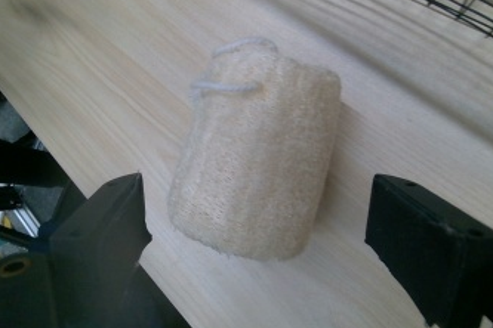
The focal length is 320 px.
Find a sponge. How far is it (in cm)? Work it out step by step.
Position in the image: (258, 179)
Endpoints: (229, 253), (278, 53)
Apparent span = √((278 - 229)² + (253 - 53)²) = 206 px
Actual span ≈ 7.7 cm
Depth = focal length · actual span / apparent span = 320 · 7.7 / 206 = 12.0 cm
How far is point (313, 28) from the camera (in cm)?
16.6
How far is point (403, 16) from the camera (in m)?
0.147
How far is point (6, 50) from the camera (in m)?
0.300
